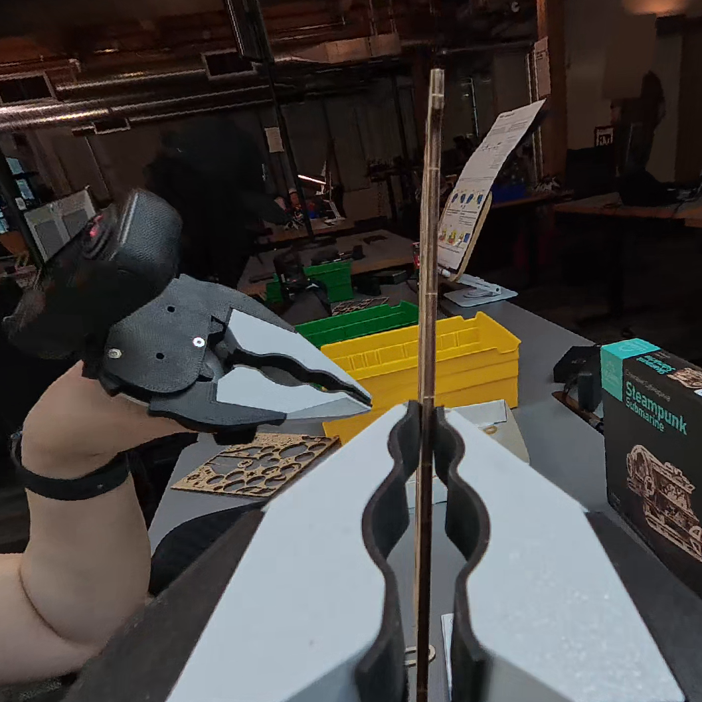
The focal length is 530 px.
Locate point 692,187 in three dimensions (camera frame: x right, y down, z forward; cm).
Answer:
(165.2, -76.5, 253.8)

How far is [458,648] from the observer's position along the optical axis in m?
0.07

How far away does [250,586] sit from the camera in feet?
0.26

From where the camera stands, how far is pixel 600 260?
3933 millimetres

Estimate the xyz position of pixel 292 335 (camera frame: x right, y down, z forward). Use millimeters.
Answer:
(-33, -5, 357)

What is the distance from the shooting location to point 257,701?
0.06 meters

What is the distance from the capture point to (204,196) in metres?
1.36

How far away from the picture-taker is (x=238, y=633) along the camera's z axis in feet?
0.23

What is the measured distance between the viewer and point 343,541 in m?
0.09

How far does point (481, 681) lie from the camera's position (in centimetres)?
6.2

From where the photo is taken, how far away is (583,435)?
2.122ft
